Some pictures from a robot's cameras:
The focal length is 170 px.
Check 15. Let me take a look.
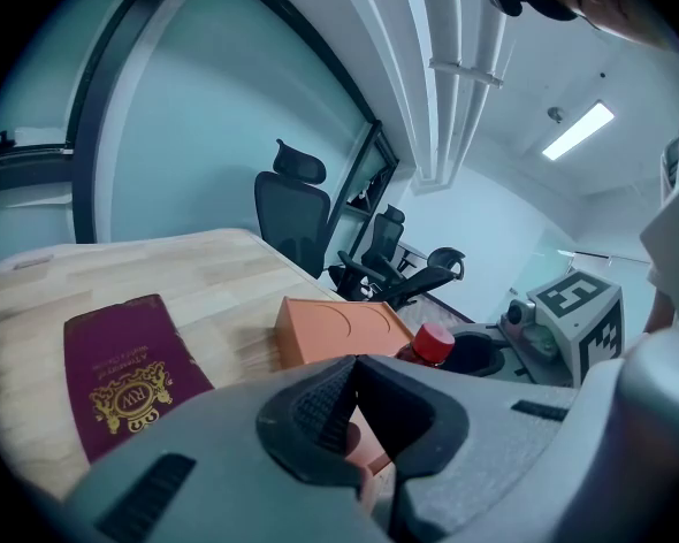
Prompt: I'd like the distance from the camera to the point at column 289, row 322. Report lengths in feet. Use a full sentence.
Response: The camera's distance to the point at column 289, row 322 comes out to 0.8 feet.

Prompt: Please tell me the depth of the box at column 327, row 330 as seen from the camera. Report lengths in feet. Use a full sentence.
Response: The scene depth at the box at column 327, row 330 is 0.9 feet.

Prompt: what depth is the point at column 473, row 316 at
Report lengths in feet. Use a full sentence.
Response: In this image, the depth of the point at column 473, row 316 is roughly 8.7 feet.

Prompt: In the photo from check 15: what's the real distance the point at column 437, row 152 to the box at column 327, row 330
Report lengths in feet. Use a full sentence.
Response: The real-world distance between the point at column 437, row 152 and the box at column 327, row 330 is approximately 7.8 feet.

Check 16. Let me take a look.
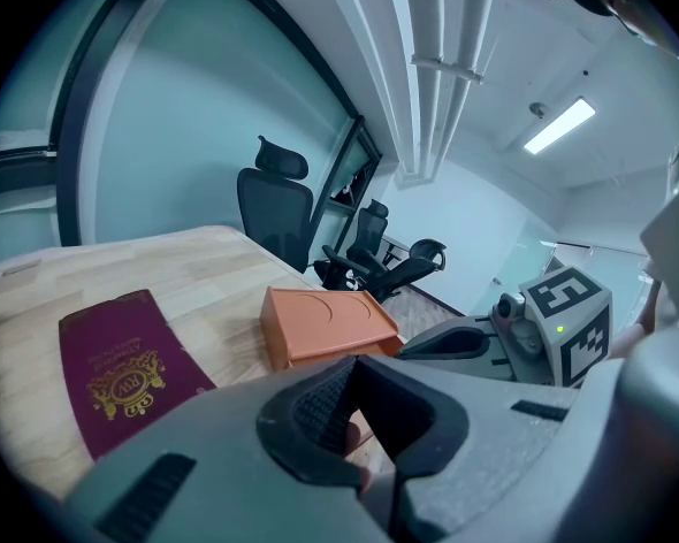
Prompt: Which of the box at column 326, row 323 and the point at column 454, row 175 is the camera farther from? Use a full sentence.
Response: Comparing the point at column 454, row 175 and the box at column 326, row 323, the more distant object is the point at column 454, row 175.

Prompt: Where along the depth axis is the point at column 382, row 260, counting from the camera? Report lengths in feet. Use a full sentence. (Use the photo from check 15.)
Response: From the look of it, the point at column 382, row 260 is 5.5 feet from the camera.

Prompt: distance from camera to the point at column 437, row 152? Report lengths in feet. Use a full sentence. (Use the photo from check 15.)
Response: The camera's distance to the point at column 437, row 152 comes out to 5.4 feet.

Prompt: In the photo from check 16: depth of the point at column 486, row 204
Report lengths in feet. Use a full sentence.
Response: The photo places the point at column 486, row 204 at a depth of 7.8 feet.

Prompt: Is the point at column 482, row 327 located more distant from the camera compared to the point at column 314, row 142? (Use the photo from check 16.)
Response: nope

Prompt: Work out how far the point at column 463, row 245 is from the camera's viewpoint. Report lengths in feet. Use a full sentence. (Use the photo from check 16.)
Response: The distance from the camera to the point at column 463, row 245 is 8.7 feet.

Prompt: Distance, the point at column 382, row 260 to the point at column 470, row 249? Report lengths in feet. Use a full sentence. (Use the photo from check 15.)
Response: A string stretched from the point at column 382, row 260 to the point at column 470, row 249 would measure 6.6 feet.

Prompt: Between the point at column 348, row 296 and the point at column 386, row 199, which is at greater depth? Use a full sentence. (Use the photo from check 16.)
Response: Comparing the point at column 386, row 199 and the point at column 348, row 296, the more distant object is the point at column 386, row 199.

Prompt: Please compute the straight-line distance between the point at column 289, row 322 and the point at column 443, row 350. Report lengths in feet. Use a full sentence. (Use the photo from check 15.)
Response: The point at column 289, row 322 and the point at column 443, row 350 are 0.7 feet apart.

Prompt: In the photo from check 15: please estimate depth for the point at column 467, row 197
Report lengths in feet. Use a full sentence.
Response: From the lens, the point at column 467, row 197 is about 7.9 feet away.

